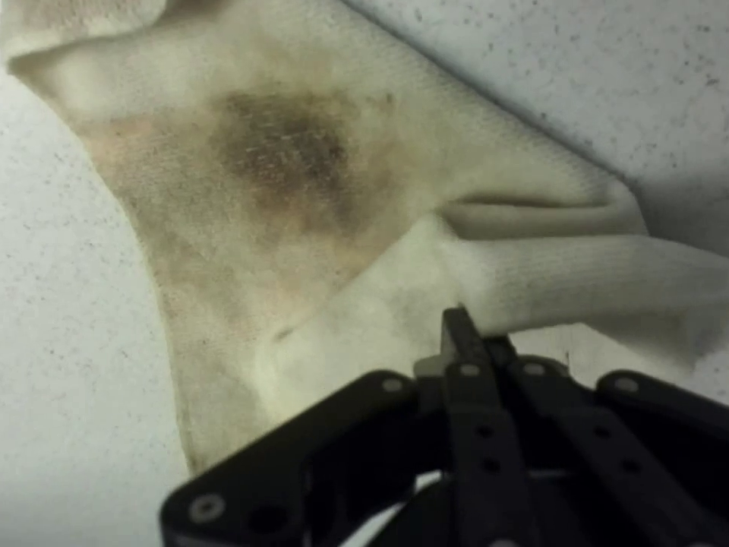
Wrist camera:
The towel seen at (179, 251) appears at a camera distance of 23.8 centimetres.
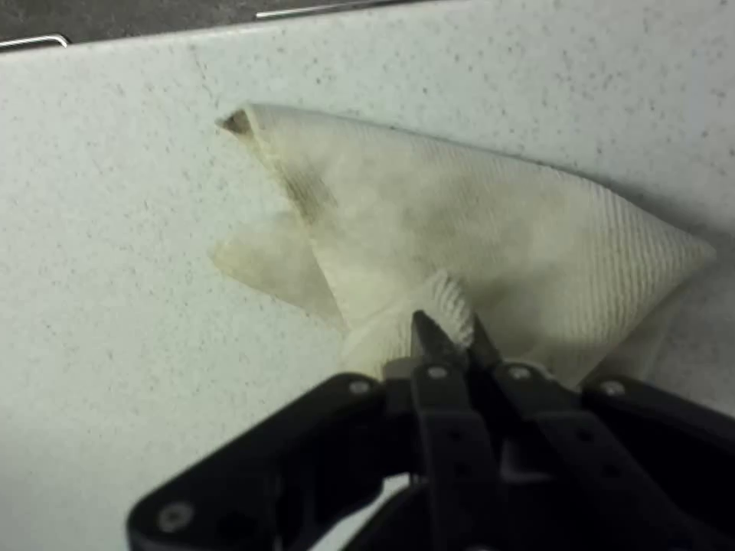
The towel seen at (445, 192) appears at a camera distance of 22.1 centimetres.
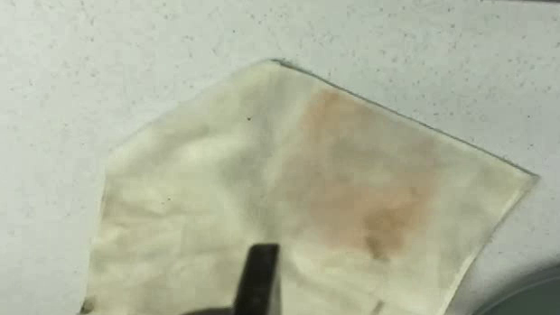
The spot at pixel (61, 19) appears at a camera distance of 45.9 centimetres.
